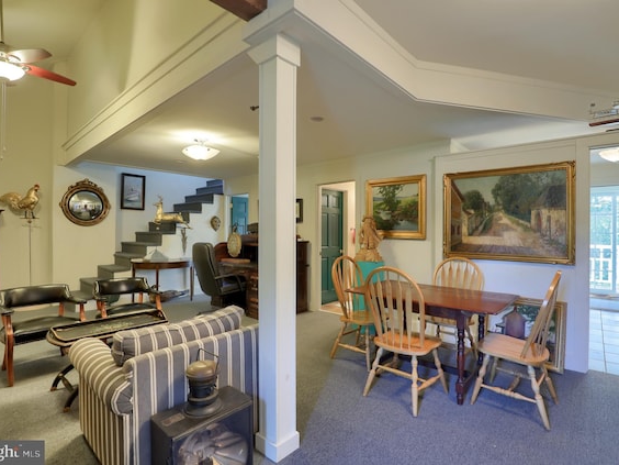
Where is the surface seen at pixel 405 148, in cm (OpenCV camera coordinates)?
(127, -110, 423)

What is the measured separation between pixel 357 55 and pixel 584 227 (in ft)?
8.44

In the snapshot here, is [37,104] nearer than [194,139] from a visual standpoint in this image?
No

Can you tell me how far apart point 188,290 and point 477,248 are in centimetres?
529

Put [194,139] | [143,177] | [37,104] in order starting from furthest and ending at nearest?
1. [143,177]
2. [37,104]
3. [194,139]

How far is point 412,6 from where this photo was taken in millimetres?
2000

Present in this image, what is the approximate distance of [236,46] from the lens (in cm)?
202

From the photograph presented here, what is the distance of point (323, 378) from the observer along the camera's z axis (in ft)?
9.21

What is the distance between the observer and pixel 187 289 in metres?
6.49

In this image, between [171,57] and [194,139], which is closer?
[171,57]

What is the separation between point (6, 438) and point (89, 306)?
3.80 metres

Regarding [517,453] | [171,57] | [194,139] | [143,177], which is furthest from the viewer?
[143,177]

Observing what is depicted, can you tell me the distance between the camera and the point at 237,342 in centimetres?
188

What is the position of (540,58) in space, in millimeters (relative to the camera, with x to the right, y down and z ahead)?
(1857, -1393, 2534)

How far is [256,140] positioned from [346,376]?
2925 millimetres

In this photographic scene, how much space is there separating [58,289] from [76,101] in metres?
3.14

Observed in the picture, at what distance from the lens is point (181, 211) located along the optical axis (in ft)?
22.3

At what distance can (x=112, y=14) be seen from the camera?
158 inches

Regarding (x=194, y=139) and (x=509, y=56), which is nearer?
(x=509, y=56)

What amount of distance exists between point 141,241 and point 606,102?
23.5 ft

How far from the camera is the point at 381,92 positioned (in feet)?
8.47

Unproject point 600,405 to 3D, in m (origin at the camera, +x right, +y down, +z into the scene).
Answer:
(2.16, 1.28, 2.32)

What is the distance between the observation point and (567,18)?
6.70 feet
